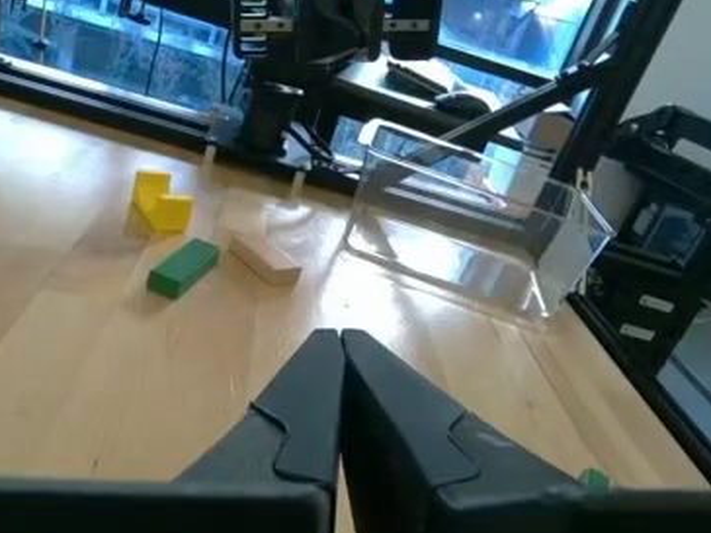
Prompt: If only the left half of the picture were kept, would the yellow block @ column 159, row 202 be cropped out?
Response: No.

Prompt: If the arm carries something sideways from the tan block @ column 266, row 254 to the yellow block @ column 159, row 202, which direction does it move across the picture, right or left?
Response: Left.

